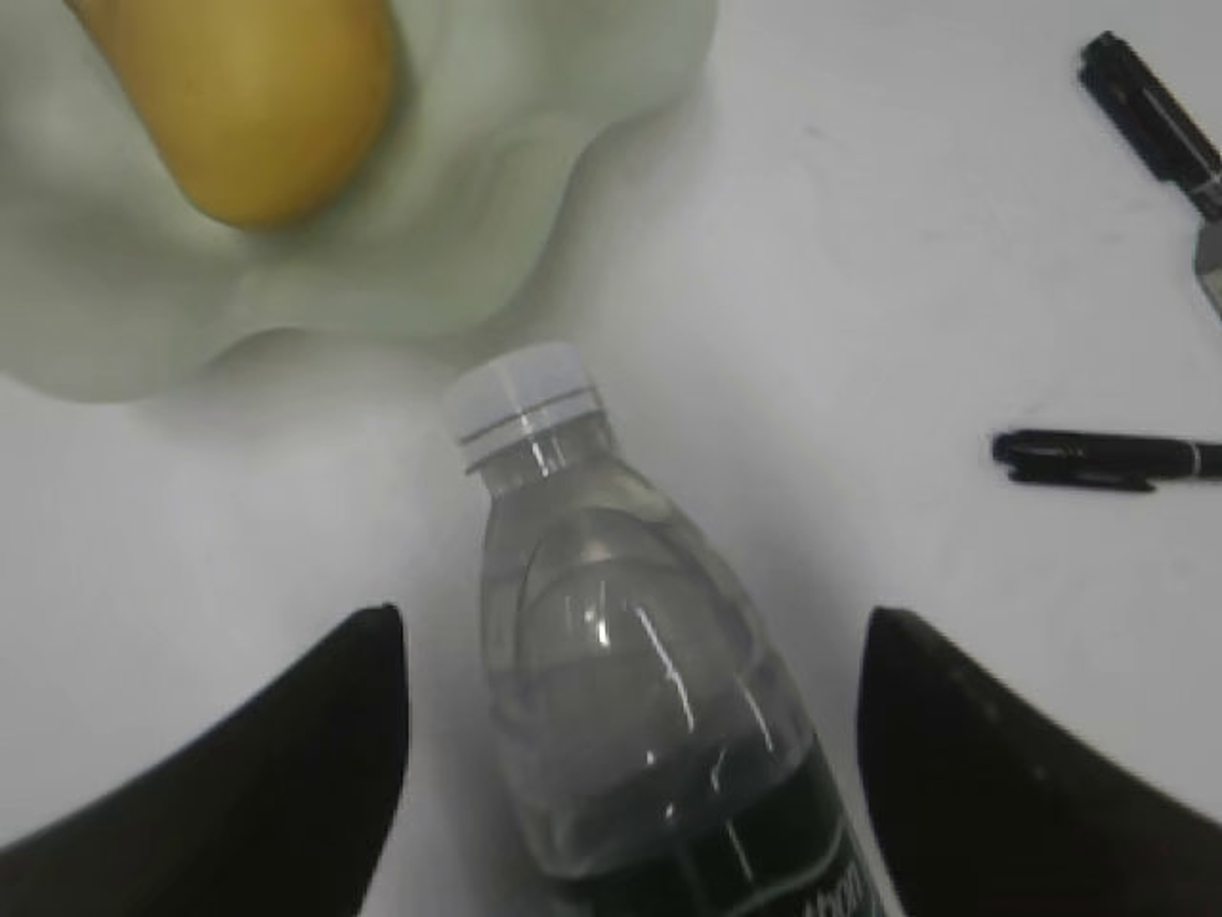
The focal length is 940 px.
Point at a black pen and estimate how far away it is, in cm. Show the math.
Pixel: (1041, 457)
Edges: (1105, 488), (1109, 435)
Span in the image = √((1109 - 1105)² + (488 - 435)²) = 53 px
Actual span ≈ 1.4 cm
Depth = focal length · actual span / span in the image = 940 · 1.4 / 53 = 24.8 cm
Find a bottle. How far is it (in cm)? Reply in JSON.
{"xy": [663, 682], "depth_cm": 17.2}
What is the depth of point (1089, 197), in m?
0.254
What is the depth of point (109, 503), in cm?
21.6
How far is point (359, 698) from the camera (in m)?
0.100
